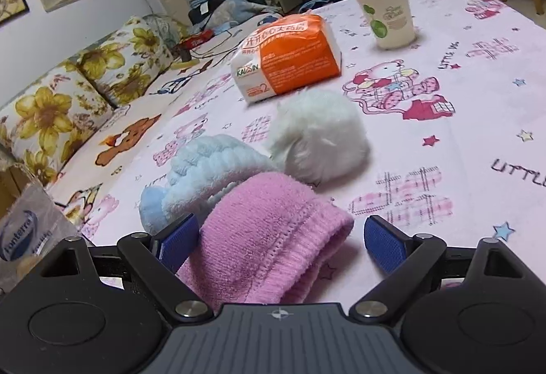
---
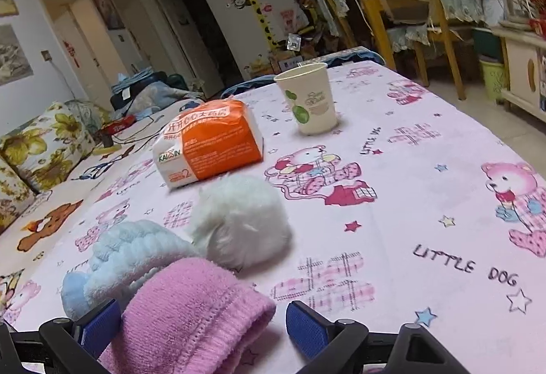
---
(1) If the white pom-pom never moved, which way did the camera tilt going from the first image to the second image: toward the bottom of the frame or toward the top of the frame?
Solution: Toward the top of the frame
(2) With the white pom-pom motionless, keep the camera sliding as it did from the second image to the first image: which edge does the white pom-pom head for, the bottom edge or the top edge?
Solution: The top edge
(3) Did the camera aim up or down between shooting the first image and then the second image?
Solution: Up
